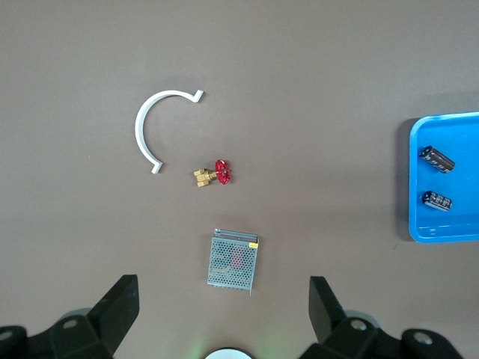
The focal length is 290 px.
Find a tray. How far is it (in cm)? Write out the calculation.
Pixel: (453, 134)
Endpoints: (443, 114), (443, 241)
Apparent size = 241 - 114 = 127 px
Actual size: about 26.3 cm
Distance from the camera = focal length * actual size / apparent size = 290 * 26.3 / 127 = 60.1 cm
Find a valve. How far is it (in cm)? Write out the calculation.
Pixel: (205, 176)
Endpoints: (197, 179), (229, 169)
Apparent size = sqrt((229 - 197)^2 + (179 - 169)^2) = 34 px
Actual size: about 7.2 cm
Distance from the camera = focal length * actual size / apparent size = 290 * 7.2 / 34 = 61.4 cm
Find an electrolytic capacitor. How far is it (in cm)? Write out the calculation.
Pixel: (443, 164)
Endpoints: (423, 149), (451, 170)
Apparent size = sqrt((451 - 423)^2 + (170 - 149)^2) = 35 px
Actual size: about 7.1 cm
Distance from the camera = focal length * actual size / apparent size = 290 * 7.1 / 35 = 58.8 cm
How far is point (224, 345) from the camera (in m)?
0.700
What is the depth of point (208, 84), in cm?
60.2
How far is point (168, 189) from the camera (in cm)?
64.3
